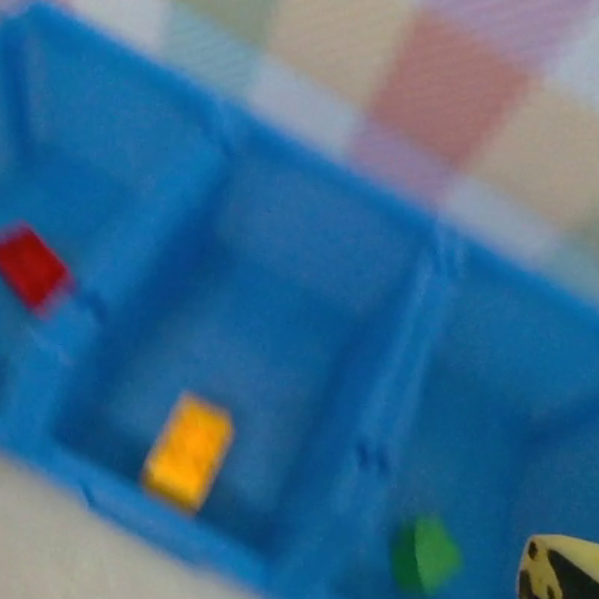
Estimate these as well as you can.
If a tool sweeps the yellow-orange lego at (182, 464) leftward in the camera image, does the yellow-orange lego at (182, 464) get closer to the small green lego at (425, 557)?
no
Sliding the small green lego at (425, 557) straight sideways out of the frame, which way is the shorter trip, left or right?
right
